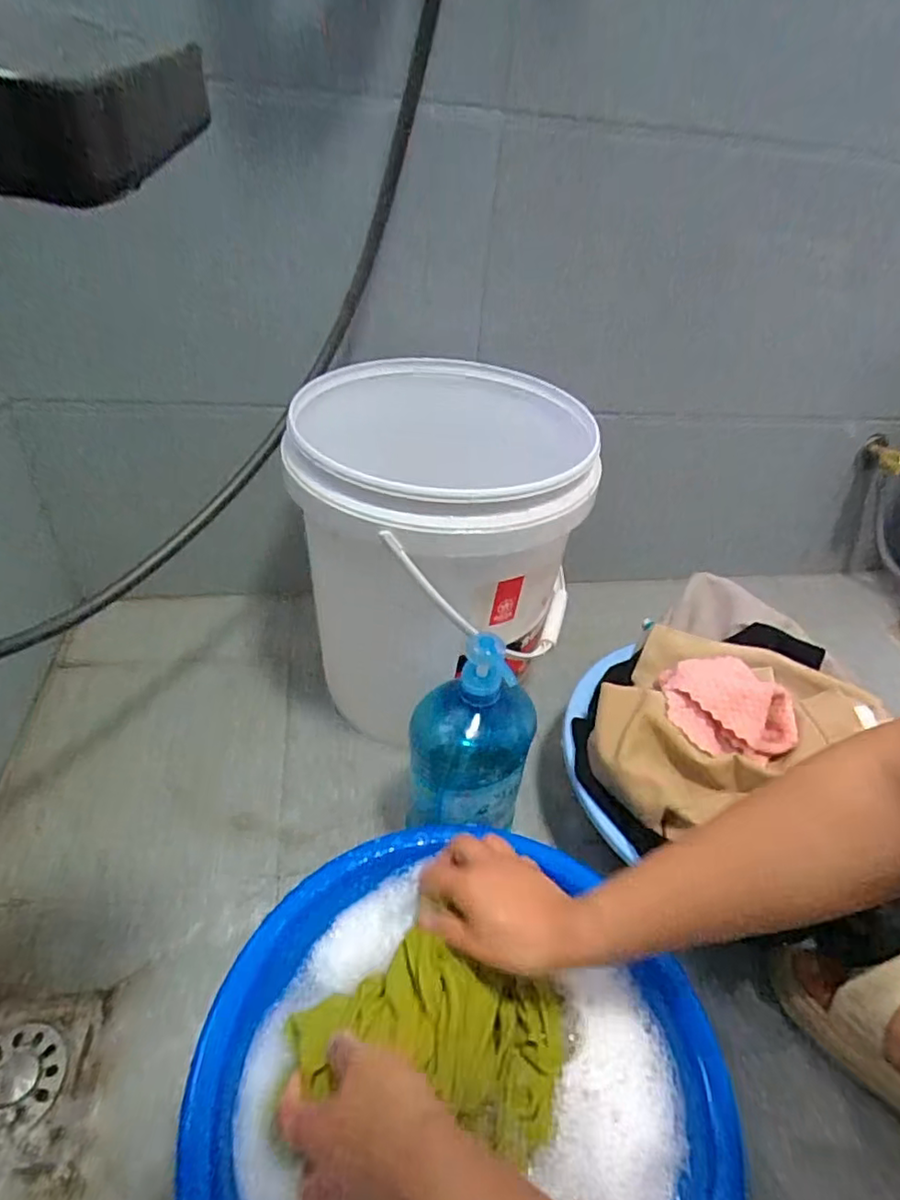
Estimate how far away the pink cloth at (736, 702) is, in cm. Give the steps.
Edges: (666, 708), (794, 708)
Real span ≈ 12.7 cm
Apparent span = 794 - 666 = 128 px
Focal length ≈ 630 px
Distance from the camera = focal length · real span / apparent span = 630 · 12.7 / 128 = 62.5 cm
